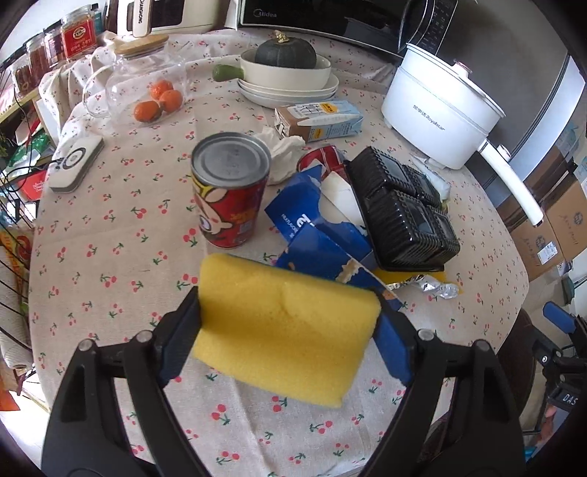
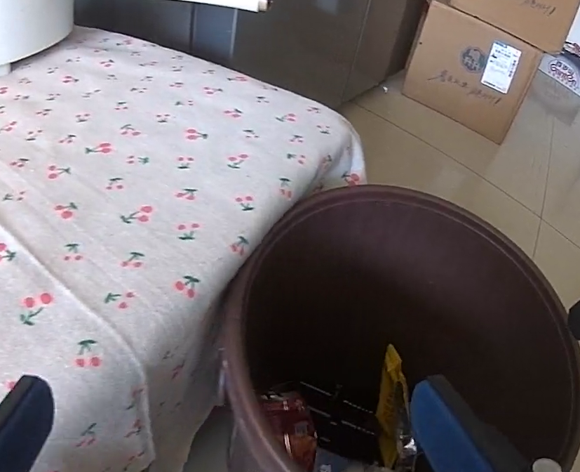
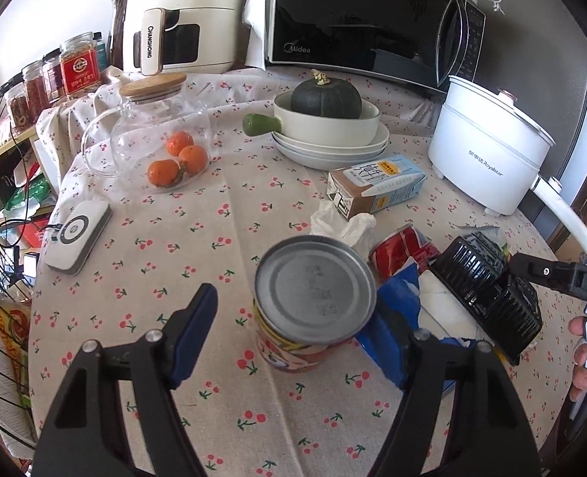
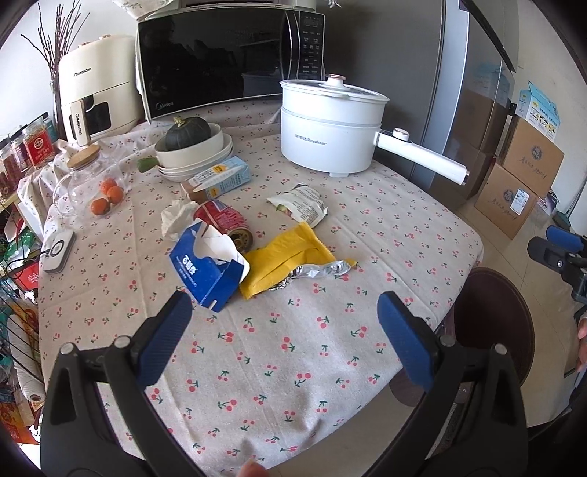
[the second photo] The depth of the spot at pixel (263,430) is 0.182 m.
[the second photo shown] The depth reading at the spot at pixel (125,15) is 0.526 m.
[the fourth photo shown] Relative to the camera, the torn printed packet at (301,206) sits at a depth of 0.338 m.
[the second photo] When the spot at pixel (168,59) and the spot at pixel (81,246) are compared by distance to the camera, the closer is the spot at pixel (81,246).
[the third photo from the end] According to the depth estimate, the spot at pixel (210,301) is 0.204 m from the camera.
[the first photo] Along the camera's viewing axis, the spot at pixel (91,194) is 0.186 m out.
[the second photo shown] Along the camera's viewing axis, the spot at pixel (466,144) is 1.038 m out.
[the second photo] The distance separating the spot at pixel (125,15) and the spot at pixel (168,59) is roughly 0.237 m.
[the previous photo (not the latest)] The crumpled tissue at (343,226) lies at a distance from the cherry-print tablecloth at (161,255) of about 0.160 m.
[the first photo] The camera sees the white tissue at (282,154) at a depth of 0.214 m.
